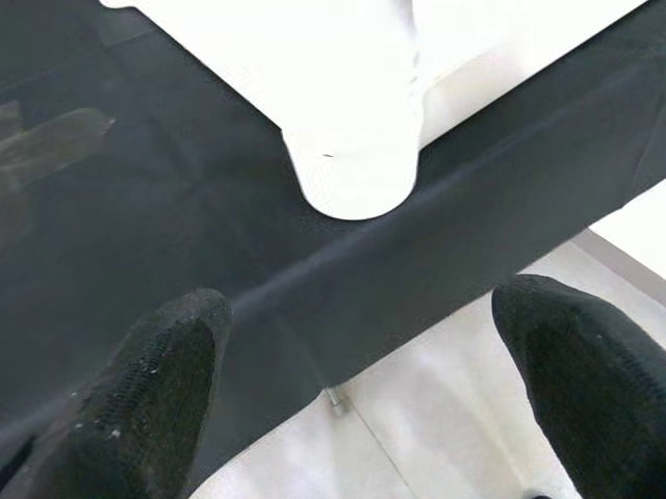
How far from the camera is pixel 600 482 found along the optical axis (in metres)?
0.068

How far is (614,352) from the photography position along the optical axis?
6.5 centimetres

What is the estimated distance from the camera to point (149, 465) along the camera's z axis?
0.063 m

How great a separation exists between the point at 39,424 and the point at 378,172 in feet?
0.674

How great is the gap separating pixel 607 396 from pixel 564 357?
1.1 cm

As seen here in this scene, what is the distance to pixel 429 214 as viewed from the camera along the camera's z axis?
9.63 inches

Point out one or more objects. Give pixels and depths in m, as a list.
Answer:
- socket [354,166]: 0.201 m

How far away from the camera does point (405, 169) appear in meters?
0.215

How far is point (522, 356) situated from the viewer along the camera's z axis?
3.49 inches

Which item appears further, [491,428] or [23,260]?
[491,428]

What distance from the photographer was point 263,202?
25.3 cm

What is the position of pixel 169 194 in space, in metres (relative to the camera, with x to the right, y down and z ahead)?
(-0.103, -0.033, 0.266)

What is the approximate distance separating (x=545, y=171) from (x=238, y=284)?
204mm

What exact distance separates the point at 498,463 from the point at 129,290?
0.750 metres

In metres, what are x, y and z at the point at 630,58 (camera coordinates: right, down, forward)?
(0.183, -0.116, 0.258)

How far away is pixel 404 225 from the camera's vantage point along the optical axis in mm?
240

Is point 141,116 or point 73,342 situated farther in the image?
point 141,116

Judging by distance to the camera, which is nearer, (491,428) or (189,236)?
(189,236)
